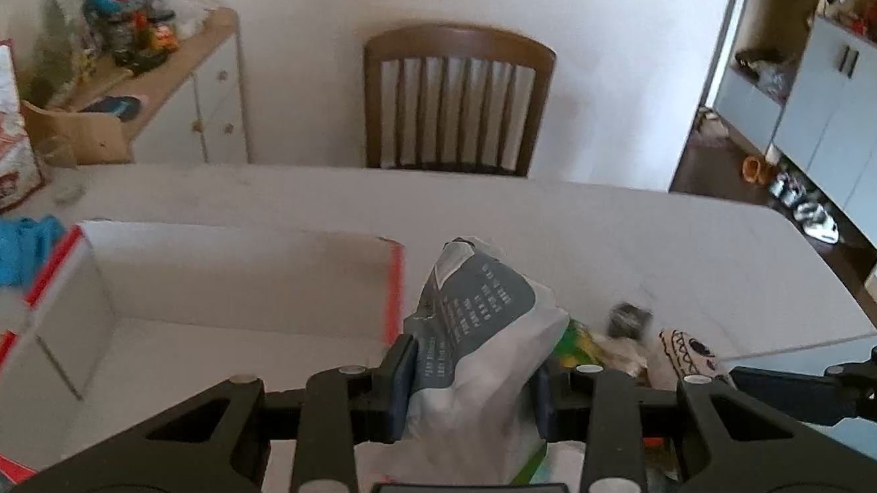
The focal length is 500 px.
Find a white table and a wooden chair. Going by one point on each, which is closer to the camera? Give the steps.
White table: pixel (608, 237), depth ≈ 55.2 cm
Wooden chair: pixel (459, 98), depth ≈ 117.9 cm
Comparison: 55.2 < 117.9
Answer: white table
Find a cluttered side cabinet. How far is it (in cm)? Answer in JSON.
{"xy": [164, 78], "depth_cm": 73.5}
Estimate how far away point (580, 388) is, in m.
0.103
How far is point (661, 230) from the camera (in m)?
0.578
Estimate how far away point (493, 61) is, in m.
1.100
